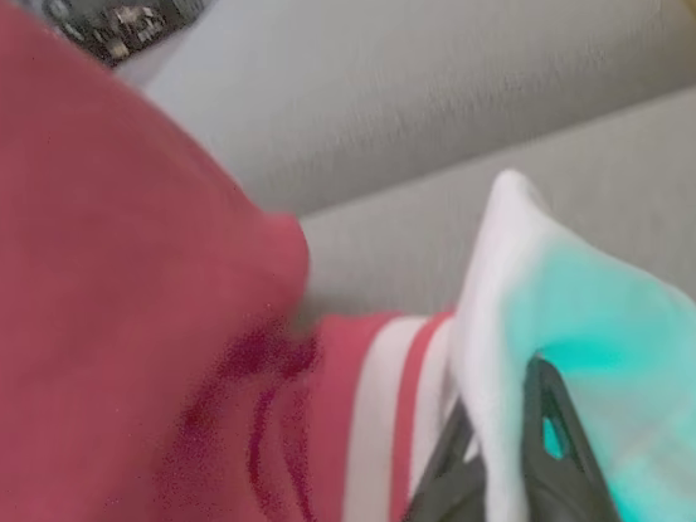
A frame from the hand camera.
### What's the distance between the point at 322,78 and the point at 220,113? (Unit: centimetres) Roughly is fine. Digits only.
9

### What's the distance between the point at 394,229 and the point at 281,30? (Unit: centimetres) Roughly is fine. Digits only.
42

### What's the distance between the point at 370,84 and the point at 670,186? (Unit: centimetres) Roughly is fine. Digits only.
31

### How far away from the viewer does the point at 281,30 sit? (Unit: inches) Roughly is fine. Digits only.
24

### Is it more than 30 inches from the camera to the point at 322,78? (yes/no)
no

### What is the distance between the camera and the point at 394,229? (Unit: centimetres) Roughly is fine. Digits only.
25

